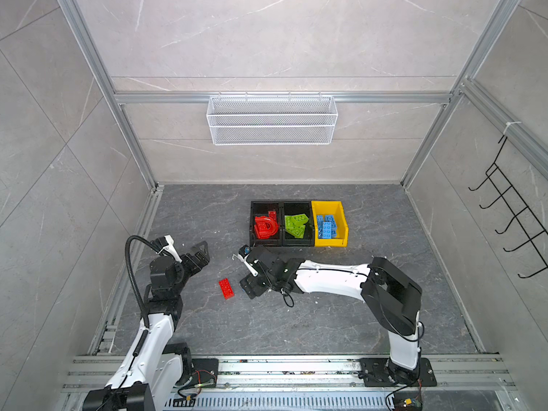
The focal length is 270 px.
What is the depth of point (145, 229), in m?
1.098
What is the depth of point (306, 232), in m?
1.053
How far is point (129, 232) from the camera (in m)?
1.077
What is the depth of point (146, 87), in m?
0.918
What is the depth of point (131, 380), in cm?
43.3
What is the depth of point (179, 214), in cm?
112.3
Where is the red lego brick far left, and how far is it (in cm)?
(227, 289), 89.4 cm
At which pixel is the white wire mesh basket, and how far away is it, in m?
(309, 122), 0.903 m
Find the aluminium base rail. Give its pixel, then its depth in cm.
(253, 377), 74.8 cm
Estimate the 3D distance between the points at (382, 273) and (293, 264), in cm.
21.3
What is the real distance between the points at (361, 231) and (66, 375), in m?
1.064
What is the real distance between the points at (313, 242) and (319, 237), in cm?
3.4
